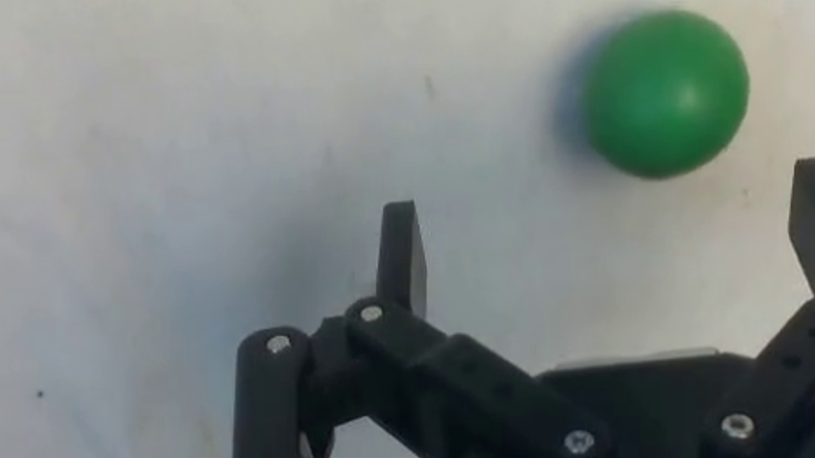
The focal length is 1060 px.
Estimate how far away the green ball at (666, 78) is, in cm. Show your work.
Real size ≈ 4.2 cm
Edge pixels: (666, 11), (666, 176)
Size in the image = 176 - 11 = 165 px
Distance from the camera = focal length * real size / size in the image = 1060 * 4.2 / 165 = 27.0 cm
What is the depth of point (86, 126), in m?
0.300
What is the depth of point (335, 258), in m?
0.332
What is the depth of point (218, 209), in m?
0.319
